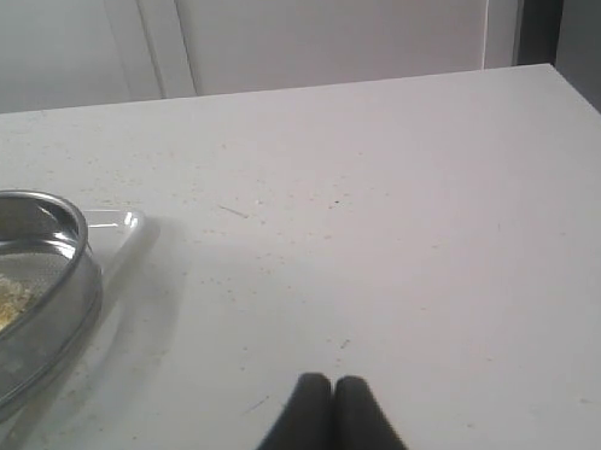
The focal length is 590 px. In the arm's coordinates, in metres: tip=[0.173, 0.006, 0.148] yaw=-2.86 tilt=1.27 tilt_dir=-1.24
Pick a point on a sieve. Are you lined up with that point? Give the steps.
Sieve: pixel (33, 348)
Where the gripper would land, going straight down: below the picture
Gap right in the picture ≈ -0.169 m
Gap up in the picture ≈ 0.143 m
Picture right, in the arm's axes = (cos(yaw), sin(yaw)) = (cos(-2.86), sin(-2.86)) = (-0.961, -0.278)
Picture up, in the arm's axes = (-sin(yaw), cos(yaw)) = (0.278, -0.961)
Move = gap right × picture right + gap up × picture up = -0.169 × (-0.961, -0.278) + 0.143 × (0.278, -0.961) = (0.202, -0.090) m
Target = tip + move = (0.173, 0.006) + (0.202, -0.090) = (0.375, -0.084) m
Distance to move = √(0.202² + (-0.090)²) = 0.221 m
Lined up (within 0.02 m)? 0.221 ≥ 0.02, so no
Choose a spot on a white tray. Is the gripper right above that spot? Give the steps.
White tray: pixel (117, 232)
Where the gripper would land, going straight down: below the picture
Gap right in the picture ≈ -0.187 m
Gap up in the picture ≈ 0.307 m
Picture right, in the arm's axes = (cos(yaw), sin(yaw)) = (cos(-2.86), sin(-2.86)) = (-0.961, -0.278)
Picture up, in the arm's axes = (-sin(yaw), cos(yaw)) = (0.278, -0.961)
Move = gap right × picture right + gap up × picture up = -0.187 × (-0.961, -0.278) + 0.307 × (0.278, -0.961) = (0.265, -0.243) m
Target = tip + move = (0.173, 0.006) + (0.265, -0.243) = (0.438, -0.237) m
Distance to move = √(0.265² + (-0.243)²) = 0.360 m
Lined up (within 0.02 m)? 0.360 ≥ 0.02, so no
